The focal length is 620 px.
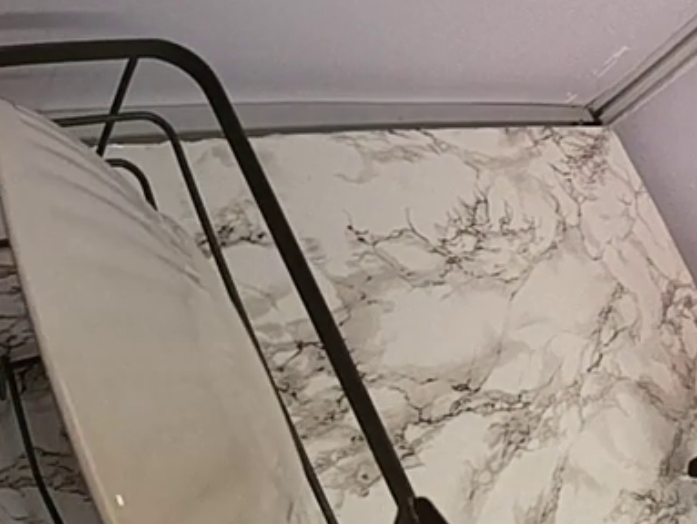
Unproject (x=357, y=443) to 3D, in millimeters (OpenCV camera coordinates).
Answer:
(6, 98, 325)

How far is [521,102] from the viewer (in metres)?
0.607

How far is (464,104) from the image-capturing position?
530mm

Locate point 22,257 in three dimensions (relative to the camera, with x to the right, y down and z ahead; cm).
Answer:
(-3.6, 0.0, 6.1)

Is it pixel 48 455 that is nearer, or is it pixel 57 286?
pixel 57 286

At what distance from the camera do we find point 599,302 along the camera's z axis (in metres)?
0.512

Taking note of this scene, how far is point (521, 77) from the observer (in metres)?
0.558

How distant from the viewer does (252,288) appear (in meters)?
0.330

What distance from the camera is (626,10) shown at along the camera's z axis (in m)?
0.510

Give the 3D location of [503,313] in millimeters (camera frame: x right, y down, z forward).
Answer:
(111, 38, 434)

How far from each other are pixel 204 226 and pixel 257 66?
0.121 m

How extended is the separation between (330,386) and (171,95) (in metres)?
0.195

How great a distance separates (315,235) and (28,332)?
0.589 feet

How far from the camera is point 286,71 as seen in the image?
0.395 metres

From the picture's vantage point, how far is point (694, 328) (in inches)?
23.64

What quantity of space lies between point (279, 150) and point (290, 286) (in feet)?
0.311

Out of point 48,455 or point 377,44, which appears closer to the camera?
point 48,455

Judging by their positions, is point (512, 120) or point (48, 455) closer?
point (48, 455)

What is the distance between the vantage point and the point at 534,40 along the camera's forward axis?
49.7cm

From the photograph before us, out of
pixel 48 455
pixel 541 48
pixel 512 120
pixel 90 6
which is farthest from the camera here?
pixel 512 120

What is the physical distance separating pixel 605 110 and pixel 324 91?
0.445 m

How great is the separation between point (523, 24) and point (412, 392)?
304mm

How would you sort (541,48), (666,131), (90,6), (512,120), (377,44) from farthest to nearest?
(666,131), (512,120), (541,48), (377,44), (90,6)
